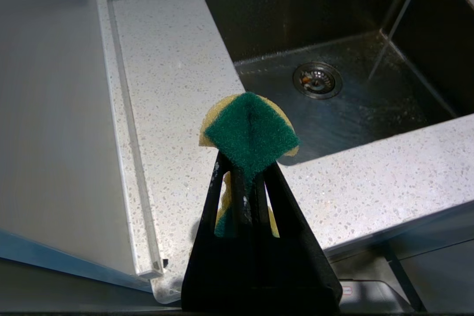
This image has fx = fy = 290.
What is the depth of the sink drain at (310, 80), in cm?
70.7
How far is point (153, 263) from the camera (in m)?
0.265
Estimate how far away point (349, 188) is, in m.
0.324
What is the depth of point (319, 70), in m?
0.713
